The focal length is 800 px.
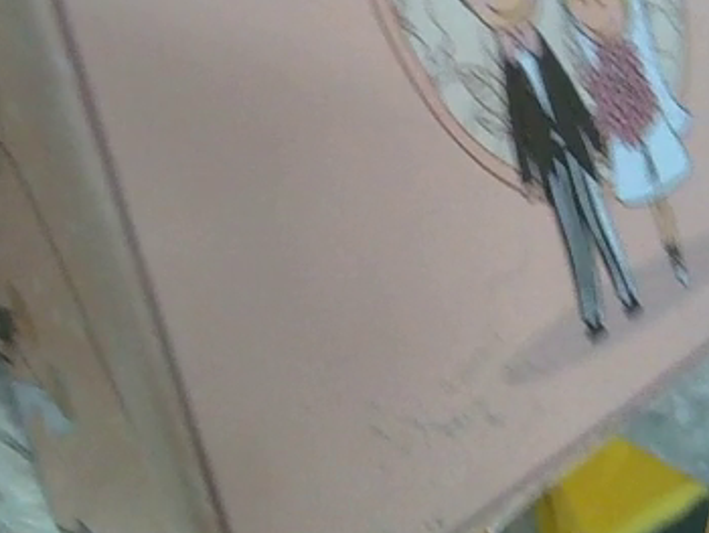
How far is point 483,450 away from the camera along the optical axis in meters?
0.143

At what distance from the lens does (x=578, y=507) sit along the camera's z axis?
0.662 feet

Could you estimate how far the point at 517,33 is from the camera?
16.6 centimetres

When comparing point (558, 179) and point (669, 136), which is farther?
point (669, 136)

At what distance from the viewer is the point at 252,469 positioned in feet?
0.377

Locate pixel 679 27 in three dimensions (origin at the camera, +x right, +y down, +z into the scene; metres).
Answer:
(0.086, -0.063, 0.209)

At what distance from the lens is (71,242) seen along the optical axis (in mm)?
116

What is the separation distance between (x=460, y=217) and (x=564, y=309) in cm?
3.2

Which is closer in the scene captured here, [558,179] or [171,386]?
[171,386]

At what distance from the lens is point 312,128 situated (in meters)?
0.130

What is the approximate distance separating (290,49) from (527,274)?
0.211ft

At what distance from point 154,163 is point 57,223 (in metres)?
0.020

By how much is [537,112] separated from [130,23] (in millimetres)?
89

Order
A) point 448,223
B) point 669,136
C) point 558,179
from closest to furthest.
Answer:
point 448,223
point 558,179
point 669,136

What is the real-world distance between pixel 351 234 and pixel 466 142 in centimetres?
3.5

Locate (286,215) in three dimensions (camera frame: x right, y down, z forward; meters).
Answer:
(-0.011, -0.008, 0.124)

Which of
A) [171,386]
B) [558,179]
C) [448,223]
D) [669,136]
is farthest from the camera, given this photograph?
[669,136]

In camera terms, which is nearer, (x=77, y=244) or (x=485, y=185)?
(x=77, y=244)

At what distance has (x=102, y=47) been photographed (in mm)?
109

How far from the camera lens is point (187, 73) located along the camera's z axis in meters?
0.117

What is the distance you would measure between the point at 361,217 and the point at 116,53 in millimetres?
47

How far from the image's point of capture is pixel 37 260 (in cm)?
13.4

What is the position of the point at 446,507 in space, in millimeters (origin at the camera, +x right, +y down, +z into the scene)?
(15, 40, 136)
